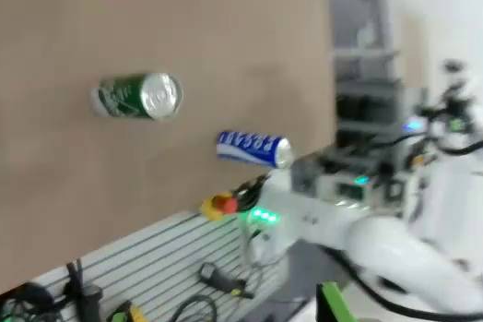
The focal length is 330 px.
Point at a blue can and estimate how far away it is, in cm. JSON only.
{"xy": [235, 145], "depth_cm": 54.9}
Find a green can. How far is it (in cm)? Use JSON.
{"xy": [149, 94], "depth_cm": 32.0}
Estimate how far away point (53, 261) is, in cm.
42.0
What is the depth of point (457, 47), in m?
2.814
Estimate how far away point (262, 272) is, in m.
1.000
